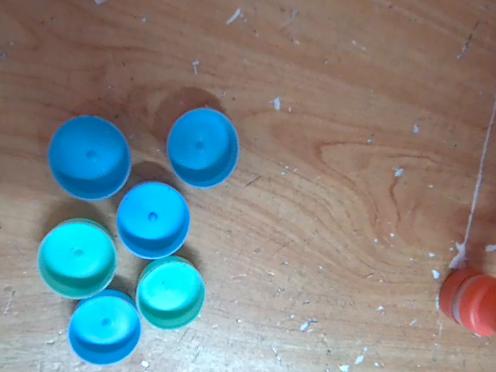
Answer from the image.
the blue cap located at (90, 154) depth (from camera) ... 5.3 inches
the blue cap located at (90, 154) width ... 1.1 inches
